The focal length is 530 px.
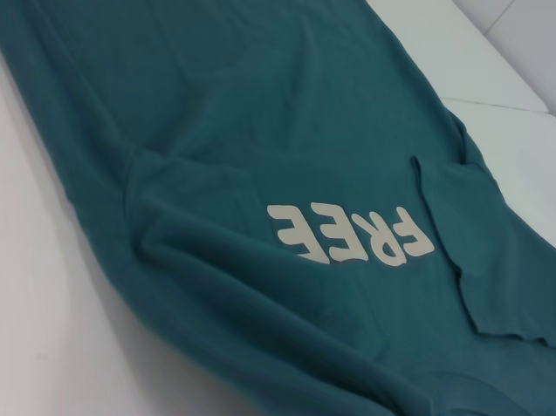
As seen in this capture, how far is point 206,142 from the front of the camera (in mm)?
386

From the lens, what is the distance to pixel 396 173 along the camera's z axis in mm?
487

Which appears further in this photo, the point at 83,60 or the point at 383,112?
the point at 383,112

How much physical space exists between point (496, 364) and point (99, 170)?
30.1 cm

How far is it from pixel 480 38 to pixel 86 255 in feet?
2.74

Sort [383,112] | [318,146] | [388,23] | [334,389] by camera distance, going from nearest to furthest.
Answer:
[334,389]
[318,146]
[383,112]
[388,23]

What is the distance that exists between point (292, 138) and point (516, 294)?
228mm

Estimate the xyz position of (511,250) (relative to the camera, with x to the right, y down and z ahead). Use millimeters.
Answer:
(214, 39, 493)

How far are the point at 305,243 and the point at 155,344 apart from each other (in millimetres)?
133

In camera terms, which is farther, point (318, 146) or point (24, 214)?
point (318, 146)

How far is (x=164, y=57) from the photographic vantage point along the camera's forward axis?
43.2 cm

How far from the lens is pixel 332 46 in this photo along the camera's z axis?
23.72 inches

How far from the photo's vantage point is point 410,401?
284 mm

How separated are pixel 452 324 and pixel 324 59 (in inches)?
12.37

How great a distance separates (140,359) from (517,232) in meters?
0.40

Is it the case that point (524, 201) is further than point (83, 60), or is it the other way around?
point (524, 201)

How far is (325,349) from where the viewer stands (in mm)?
280

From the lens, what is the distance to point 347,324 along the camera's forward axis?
327 millimetres

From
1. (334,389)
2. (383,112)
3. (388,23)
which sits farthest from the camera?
(388,23)

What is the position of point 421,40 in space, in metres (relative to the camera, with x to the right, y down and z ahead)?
(0.203, -0.239, 0.766)

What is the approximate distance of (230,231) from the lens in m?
0.31

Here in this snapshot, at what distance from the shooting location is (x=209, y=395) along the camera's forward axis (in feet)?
0.87

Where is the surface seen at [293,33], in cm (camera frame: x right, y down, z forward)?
(1.7, -18.7, 57.5)
